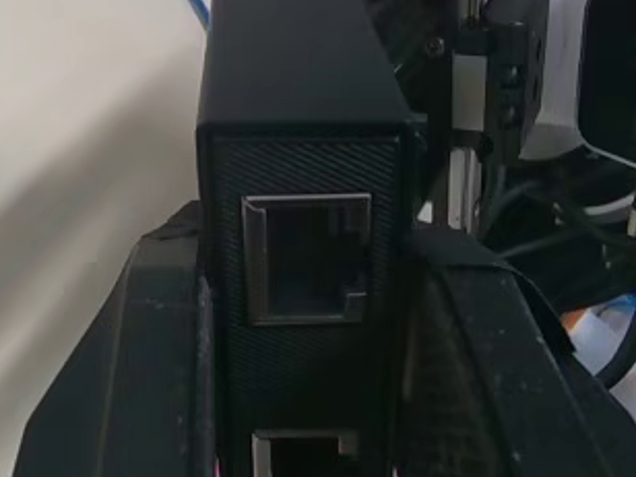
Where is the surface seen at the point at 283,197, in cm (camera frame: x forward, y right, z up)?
(7.8, -0.3, 0.4)

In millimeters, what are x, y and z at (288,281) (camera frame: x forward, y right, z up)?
(82, -3, -4)

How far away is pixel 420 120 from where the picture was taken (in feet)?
0.27

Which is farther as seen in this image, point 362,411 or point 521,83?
point 521,83

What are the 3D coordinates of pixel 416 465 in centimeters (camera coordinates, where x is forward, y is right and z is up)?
(8.4, 0.9, -2.2)

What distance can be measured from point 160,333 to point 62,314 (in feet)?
0.59

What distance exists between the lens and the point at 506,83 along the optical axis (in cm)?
17.7

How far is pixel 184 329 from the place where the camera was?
7.3 centimetres

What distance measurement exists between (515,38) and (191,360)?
12.8 centimetres

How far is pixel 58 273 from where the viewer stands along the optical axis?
248 mm

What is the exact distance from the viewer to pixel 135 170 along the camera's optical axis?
0.31 meters

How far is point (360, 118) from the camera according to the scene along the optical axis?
7.8cm

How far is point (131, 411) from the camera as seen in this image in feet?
0.21

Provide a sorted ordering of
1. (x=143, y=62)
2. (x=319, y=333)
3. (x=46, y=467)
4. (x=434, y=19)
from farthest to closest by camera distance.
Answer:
(x=143, y=62) > (x=434, y=19) > (x=319, y=333) > (x=46, y=467)

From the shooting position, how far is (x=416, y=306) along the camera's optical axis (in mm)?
83

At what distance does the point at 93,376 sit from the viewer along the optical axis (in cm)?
6.8

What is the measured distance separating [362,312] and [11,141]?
0.22 m

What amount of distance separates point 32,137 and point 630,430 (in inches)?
9.88

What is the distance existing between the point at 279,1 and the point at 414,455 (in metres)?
0.06

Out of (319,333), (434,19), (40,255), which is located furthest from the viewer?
(40,255)

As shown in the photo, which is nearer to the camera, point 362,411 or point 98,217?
point 362,411

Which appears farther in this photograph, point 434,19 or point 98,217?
point 98,217

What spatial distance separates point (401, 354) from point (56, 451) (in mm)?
37
